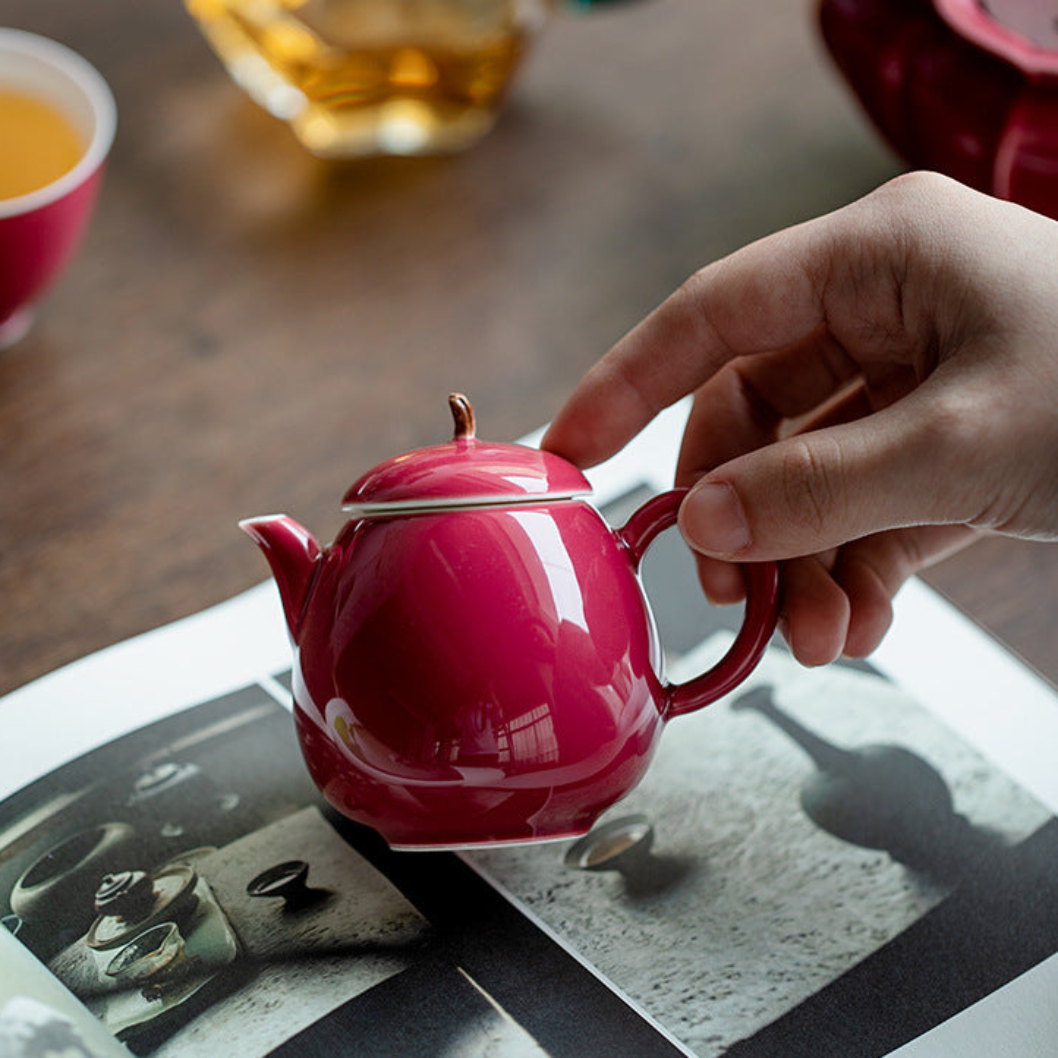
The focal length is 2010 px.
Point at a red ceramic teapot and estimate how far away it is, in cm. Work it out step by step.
Position in the image: (482, 646)
Edge pixels: (285, 611), (737, 682)
Apparent size = √((737 − 285)² + (682 − 611)²) = 458 px
Real size ≈ 9.0 cm
Depth = focal length × real size ÷ apparent size = 2010 × 9.0 ÷ 458 = 39.5 cm
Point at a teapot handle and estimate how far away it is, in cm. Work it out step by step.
Position in the image: (751, 623)
Edge pixels: (663, 494), (736, 685)
Apparent size = √((736 − 663)² + (685 − 494)²) = 204 px
Real size ≈ 4.3 cm
Depth = focal length × real size ÷ apparent size = 2010 × 4.3 ÷ 204 = 42.4 cm
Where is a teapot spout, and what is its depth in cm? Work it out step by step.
Position in the image: (287, 561)
Edge pixels: (274, 513), (296, 641)
Apparent size = √((296 − 274)² + (641 − 513)²) = 130 px
Real size ≈ 2.7 cm
Depth = focal length × real size ÷ apparent size = 2010 × 2.7 ÷ 130 = 41.7 cm
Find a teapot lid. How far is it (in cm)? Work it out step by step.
Position in the image: (465, 474)
Edge pixels: (350, 488), (576, 468)
Apparent size = √((576 − 350)² + (488 − 468)²) = 227 px
Real size ≈ 4.5 cm
Depth = focal length × real size ÷ apparent size = 2010 × 4.5 ÷ 227 = 39.8 cm
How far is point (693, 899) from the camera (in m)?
0.436
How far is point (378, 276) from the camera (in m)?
0.567
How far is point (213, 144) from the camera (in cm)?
59.6
